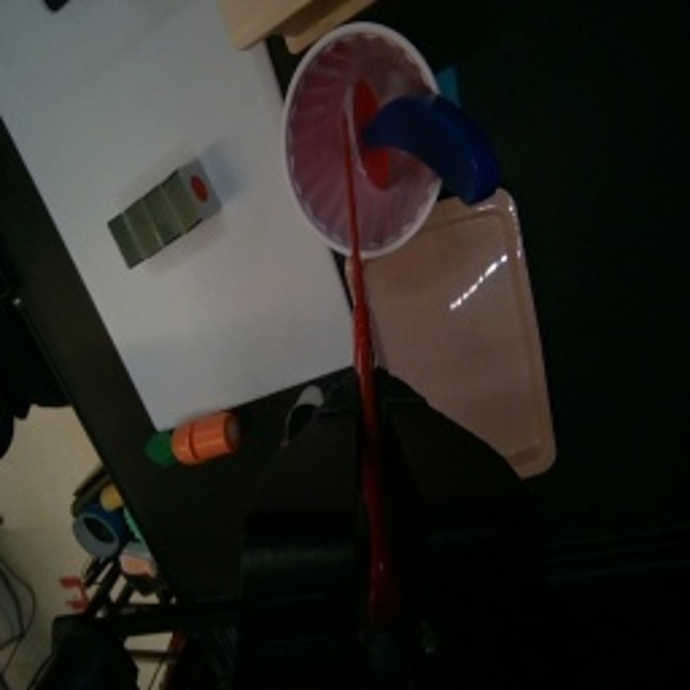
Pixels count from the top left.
What's the range from the camera to the point at (103, 71) in centimetres? A rough figure will do. Format: JSON -> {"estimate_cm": 38}
What distance is the point at (370, 478) from the camera at in centimetres? A rough figure will do. Format: JSON -> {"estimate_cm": 11}
Which is closer: the point at (467, 92), the point at (669, 521)? Format: JSON -> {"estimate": "point at (467, 92)"}
how far is it the point at (669, 521) to the point at (103, 71)
Give it in centimetres. A rough figure will do. Format: JSON -> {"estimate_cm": 63}
How much depth separates the point at (429, 319) from the point at (25, 661) in centimetres? A rough figure will do. Format: JSON -> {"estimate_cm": 204}
Please determine how far apart the point at (370, 478) and the point at (467, 92) are. Give it in centimetres. A rough figure will do. Format: JSON -> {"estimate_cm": 29}
